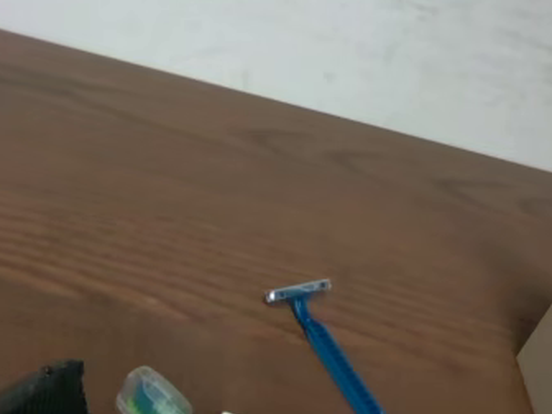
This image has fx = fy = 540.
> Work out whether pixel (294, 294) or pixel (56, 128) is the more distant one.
pixel (56, 128)
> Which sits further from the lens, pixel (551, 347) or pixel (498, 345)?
pixel (498, 345)
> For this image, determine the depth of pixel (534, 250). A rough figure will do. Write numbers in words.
four hundred sixty-one millimetres
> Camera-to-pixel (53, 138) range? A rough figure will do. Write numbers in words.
four hundred forty-eight millimetres
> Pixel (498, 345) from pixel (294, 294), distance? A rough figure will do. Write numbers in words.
one hundred forty-five millimetres
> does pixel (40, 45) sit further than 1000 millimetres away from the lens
no
